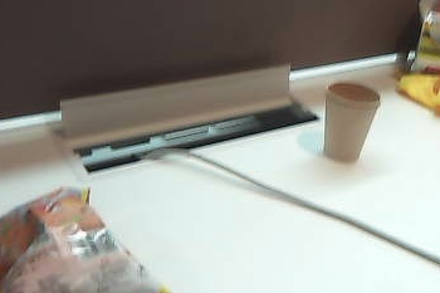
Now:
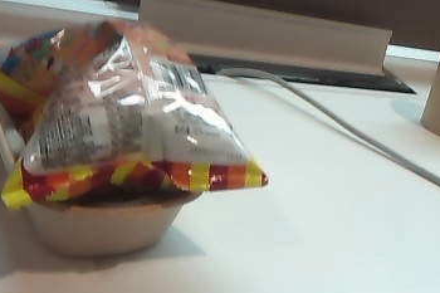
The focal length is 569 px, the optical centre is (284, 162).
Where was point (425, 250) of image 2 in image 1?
[323, 291]
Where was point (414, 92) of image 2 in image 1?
[317, 117]
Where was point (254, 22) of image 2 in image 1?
[165, 97]
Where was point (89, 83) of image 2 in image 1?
[28, 276]
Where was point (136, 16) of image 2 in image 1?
[60, 117]
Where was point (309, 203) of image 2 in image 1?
[228, 274]
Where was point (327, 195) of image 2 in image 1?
[243, 261]
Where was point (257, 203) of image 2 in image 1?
[185, 289]
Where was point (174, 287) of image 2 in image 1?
out of view
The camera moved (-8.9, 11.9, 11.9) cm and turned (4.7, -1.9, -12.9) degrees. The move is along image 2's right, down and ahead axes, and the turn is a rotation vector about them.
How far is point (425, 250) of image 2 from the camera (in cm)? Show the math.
Same point in image 1: (323, 291)
Lens distortion: small
Corrected for the turn = (323, 291) rotated by (-4.7, 1.9, 12.9) degrees = (307, 349)
Shift in x = 307 - 425 = -118 px
Pixels from centre = 307 - 284 = 23 px
Depth = (focal length * move right - pixels from centre * move ahead) / shift = (569 * (-8.9) - 23 * 11.9) / (-118) = (-5064.1 - 273.7) / (-118) = -5337.8 / (-118) = 45.2 cm
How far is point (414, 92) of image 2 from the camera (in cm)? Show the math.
Same point in image 1: (317, 117)
Lens distortion: small
Corrected for the turn = (317, 117) rotated by (-4.7, 1.9, 12.9) degrees = (340, 174)
Shift in y = 174 - 92 = 82 px
Pixels from centre = 174 - 162 = 12 px
Depth = (focal length * move down - pixels from centre * move ahead) / shift = (569 * 11.9 - 12 * 11.9) / 82 = (6771.1 - 142.8) / 82 = 6628.3 / 82 = 80.8 cm
